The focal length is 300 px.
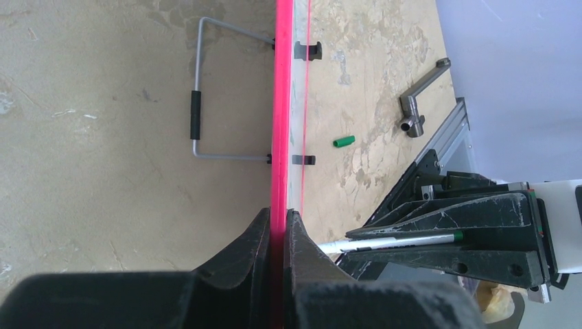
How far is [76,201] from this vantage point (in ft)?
0.869

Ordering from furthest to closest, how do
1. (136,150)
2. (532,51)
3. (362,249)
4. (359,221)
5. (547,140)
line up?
(547,140) → (532,51) → (359,221) → (136,150) → (362,249)

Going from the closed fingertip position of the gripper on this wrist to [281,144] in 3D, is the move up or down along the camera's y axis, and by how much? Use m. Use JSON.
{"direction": "up", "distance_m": 0.033}

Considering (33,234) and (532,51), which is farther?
(532,51)

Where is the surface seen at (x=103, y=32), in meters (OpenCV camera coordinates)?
(-0.175, -0.123, 0.266)

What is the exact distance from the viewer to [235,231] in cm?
37.3

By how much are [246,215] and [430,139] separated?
1.607ft

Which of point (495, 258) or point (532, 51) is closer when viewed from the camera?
point (495, 258)

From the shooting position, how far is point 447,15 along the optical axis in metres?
0.653

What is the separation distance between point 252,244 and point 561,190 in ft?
0.681

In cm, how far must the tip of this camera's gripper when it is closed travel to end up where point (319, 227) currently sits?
33.3

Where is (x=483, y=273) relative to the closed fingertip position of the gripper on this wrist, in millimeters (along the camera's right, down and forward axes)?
(135, 48, 49)

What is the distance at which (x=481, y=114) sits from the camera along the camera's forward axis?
747 millimetres

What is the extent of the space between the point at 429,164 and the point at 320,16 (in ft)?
1.367

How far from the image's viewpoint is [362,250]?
23.2cm

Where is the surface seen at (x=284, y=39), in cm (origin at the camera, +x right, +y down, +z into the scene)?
(-0.4, -4.7, 10.8)

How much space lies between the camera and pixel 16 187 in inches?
9.42

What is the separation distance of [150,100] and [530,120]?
0.797 metres

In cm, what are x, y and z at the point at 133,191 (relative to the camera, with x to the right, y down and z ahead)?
(-16.3, 2.5, 29.4)

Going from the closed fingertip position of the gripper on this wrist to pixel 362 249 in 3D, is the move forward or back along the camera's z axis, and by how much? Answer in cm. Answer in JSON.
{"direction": "forward", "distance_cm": 8.4}

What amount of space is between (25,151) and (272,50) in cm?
27.7

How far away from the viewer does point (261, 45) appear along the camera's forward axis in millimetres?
372

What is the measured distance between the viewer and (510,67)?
2.098ft

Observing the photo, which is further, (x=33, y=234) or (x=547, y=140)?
(x=547, y=140)

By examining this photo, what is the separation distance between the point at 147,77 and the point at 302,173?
232mm

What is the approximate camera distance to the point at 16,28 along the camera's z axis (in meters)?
0.231

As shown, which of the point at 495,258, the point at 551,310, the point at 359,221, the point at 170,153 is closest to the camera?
the point at 495,258
